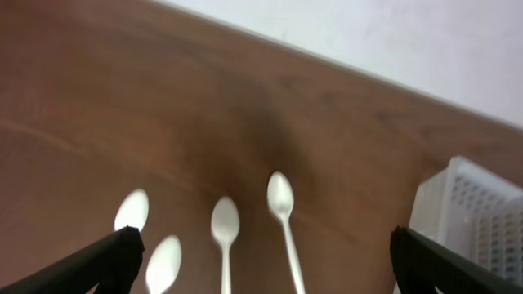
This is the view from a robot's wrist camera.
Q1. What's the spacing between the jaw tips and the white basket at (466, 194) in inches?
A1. 17.1

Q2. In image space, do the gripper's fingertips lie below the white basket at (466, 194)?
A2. yes

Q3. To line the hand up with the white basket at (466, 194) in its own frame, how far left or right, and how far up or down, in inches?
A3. right by 12.1, down by 6.6

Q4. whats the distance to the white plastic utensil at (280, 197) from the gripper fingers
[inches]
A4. 11.4

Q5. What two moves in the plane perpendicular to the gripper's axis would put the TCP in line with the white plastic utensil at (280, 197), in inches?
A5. right by 1.0, down by 6.3

